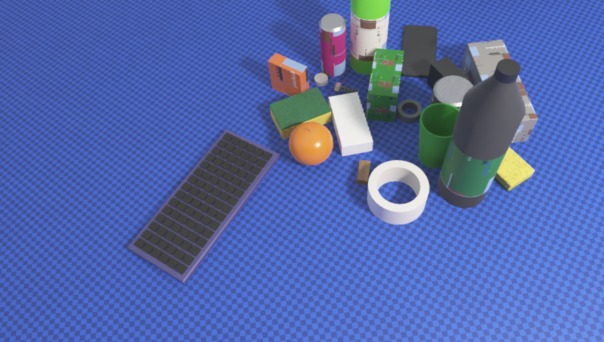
Prompt: Please report how much more distance separates the camera from the phone at <418, 50> than from point <438, 163>. Answer in cm.
Response: about 17.4 centimeters

Prompt: From the camera, how far is the cap at <320, 79>? Answer in cm.
Response: about 107.2 centimeters

Prompt: Measure how far the phone at <418, 50> and the can at <332, 44> are from each other. Answer in cm.
Response: about 21.8 centimeters

Prompt: If I'm looking through this camera, how far away is the can at <332, 44>? Answer in cm.
Response: about 100.5 centimeters

Prompt: Based on this photo, what's the distance between the cap at <320, 79> and point <456, 157>? Answer in cm.
Response: about 38.4 centimeters

Prompt: Which is the far one, point <456, 157> or point <21, 75>?
Response: point <21, 75>

Prompt: How far does point <378, 61> sit from point <21, 75>? Answer in cm.
Response: about 82.0 centimeters

